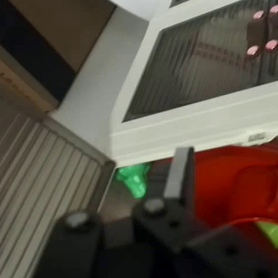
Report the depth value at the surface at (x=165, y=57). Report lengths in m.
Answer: About 0.669 m
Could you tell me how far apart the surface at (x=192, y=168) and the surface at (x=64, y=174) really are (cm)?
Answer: About 39.1 cm
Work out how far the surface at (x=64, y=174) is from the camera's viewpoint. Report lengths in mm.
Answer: About 522 mm
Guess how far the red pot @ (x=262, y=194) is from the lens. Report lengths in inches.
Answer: About 19.0 in
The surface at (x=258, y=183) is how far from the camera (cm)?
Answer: About 49.3 cm
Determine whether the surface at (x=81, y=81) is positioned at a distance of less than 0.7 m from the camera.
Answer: No
